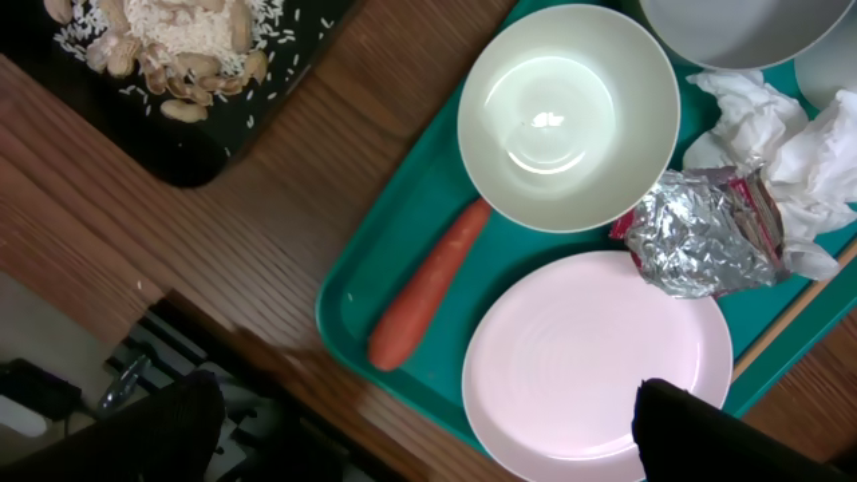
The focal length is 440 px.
1. From the viewpoint of someone looking out from the camera, is the creased silver foil wrapper on their right or left? Return JSON.
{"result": "right"}
2. In which direction, right or left, would the creased silver foil wrapper travel across the frame if it were taken away from the middle? Return JSON.
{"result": "right"}
3. If you were moving the small white round bowl at (569, 118) instead, would you move it left or right, as the camera sees it, to put it dead centre? Return JSON.
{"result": "left"}
